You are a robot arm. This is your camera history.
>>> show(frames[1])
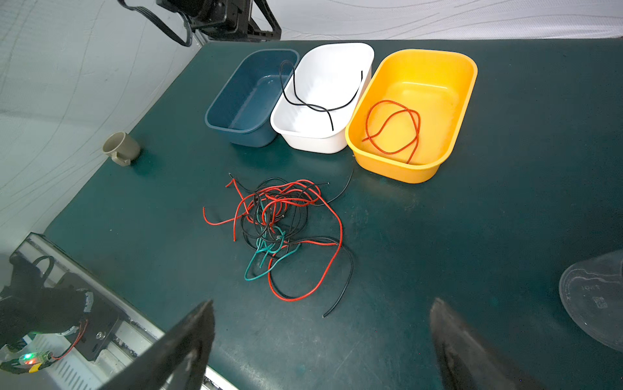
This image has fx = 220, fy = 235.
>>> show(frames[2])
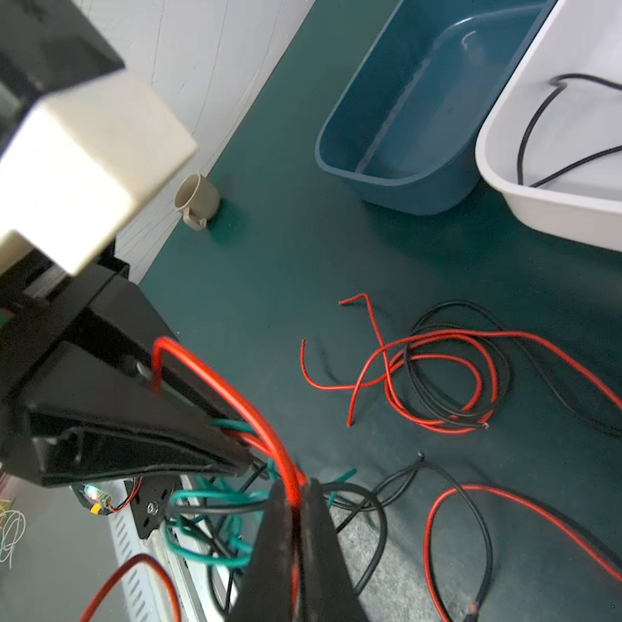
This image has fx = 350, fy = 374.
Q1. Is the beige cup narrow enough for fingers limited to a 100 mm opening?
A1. Yes.

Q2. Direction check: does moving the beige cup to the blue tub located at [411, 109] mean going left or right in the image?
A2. Right.

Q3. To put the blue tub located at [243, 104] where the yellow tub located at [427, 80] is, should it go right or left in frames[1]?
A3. Right.

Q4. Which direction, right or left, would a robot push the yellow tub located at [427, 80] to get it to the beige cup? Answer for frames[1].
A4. Left.

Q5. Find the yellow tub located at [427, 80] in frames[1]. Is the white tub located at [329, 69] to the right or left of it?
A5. Left.

